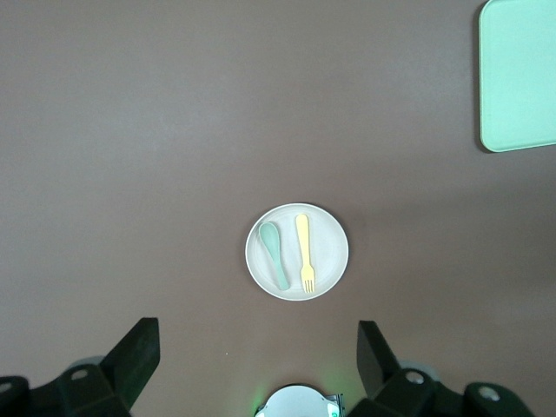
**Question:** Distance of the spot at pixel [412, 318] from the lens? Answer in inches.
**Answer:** The depth is 27.7 inches.

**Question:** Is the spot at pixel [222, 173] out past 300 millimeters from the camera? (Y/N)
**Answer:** Y

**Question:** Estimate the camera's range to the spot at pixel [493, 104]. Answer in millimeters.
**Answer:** Somewhere near 616 millimeters.

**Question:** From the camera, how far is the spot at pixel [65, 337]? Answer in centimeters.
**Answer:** Looks like 70.5 centimeters.

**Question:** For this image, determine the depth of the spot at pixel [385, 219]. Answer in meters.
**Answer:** Maybe 0.660 meters.

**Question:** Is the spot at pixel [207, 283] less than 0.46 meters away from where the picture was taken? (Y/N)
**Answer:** N

